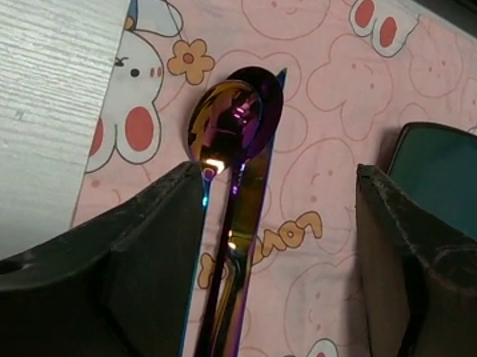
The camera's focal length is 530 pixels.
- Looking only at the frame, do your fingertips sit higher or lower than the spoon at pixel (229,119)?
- Lower.
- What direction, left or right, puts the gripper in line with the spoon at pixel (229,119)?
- Left.
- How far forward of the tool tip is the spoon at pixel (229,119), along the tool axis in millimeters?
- 89mm.
